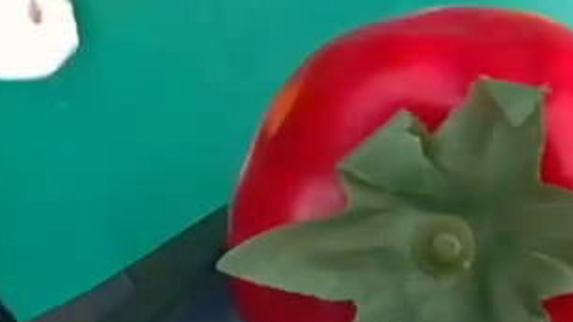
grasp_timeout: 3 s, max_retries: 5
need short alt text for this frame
Close-up of a red tomato with a green leafy top, with a dark gripper part beside it and a white object in the corner.
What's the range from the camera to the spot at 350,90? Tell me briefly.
From the viewpoint of this photo, the spot at 350,90 is 8.1 cm away.
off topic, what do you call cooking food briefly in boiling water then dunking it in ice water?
blanching
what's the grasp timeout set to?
The grasp timeout is set to 3 s.
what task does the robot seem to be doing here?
It looks like it's reaching for or handling a red tomato.
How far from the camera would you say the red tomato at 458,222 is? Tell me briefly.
The red tomato at 458,222 sits 7.2 cm from the camera.
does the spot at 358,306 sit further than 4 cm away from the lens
yes
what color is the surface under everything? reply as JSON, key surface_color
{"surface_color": "teal"}
